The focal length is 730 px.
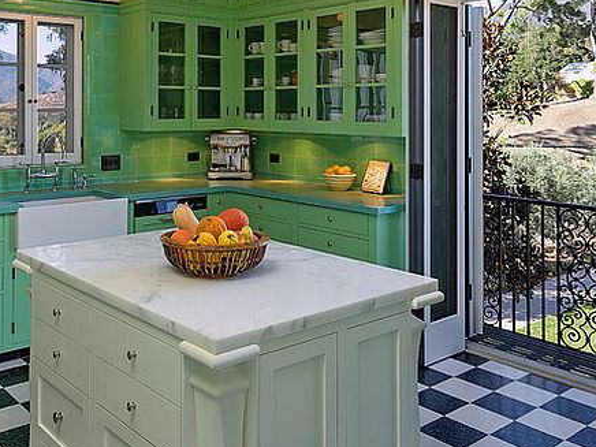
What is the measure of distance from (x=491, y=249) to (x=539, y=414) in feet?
5.99

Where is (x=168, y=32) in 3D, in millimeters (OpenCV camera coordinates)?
(-897, -1306, 4971)

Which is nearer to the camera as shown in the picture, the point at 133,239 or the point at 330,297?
the point at 330,297

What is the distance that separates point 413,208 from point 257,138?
1.76 meters

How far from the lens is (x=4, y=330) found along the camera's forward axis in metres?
3.91

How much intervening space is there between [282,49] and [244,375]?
3.58m

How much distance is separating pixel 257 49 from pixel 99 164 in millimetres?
1391

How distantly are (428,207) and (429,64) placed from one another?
80cm

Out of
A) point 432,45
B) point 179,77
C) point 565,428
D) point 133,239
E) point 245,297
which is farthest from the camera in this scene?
point 179,77

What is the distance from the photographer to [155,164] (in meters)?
5.30

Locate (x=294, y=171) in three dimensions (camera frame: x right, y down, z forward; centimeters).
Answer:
(-4, -37, 534)

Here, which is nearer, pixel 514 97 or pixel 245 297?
pixel 245 297

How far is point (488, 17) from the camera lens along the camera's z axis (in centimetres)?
557

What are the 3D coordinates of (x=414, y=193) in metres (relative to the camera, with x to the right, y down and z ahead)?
(0.64, -0.17, 4.26)

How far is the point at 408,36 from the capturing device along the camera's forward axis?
13.9 ft

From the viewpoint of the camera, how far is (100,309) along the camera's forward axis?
7.05 ft

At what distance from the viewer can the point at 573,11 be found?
5540mm

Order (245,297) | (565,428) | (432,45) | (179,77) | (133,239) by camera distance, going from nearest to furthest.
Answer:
(245,297) < (133,239) < (565,428) < (432,45) < (179,77)

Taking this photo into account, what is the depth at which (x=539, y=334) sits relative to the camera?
5081mm

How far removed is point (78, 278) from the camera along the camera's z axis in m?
2.23

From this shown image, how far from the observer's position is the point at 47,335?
2.48 m

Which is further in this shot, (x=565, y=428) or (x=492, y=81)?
(x=492, y=81)

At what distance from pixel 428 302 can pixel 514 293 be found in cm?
296
